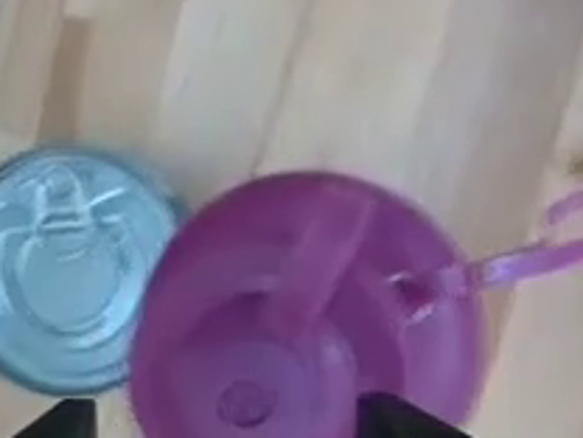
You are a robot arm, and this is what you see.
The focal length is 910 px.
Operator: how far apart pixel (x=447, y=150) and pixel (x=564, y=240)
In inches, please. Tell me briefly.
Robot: It comes to 1.9 inches.
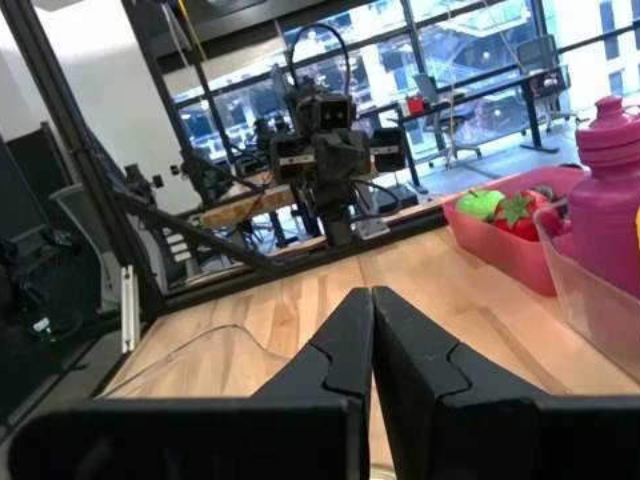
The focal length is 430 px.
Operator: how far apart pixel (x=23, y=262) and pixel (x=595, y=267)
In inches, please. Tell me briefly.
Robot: It comes to 38.2 inches.
